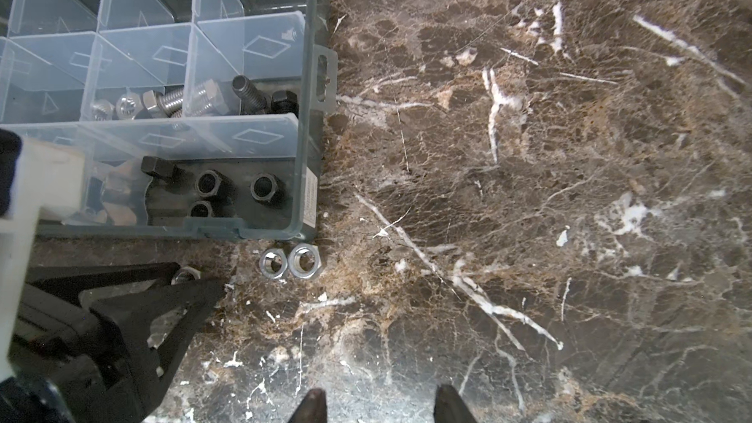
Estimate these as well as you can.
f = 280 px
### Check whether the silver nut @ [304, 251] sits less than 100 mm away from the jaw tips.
No

